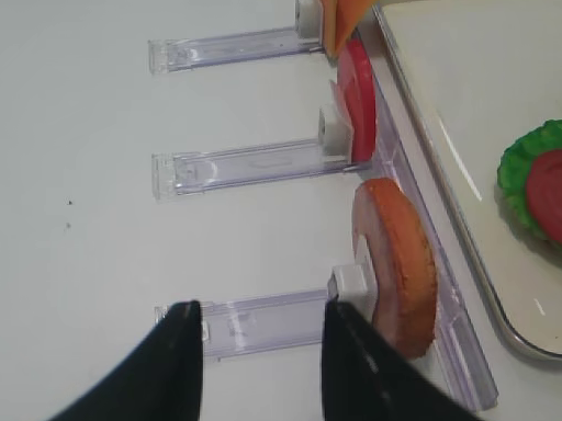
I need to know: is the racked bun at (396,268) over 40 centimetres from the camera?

No

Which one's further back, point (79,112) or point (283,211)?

Point (79,112)

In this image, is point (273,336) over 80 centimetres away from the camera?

No

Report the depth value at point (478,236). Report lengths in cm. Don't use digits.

Thirty-six centimetres

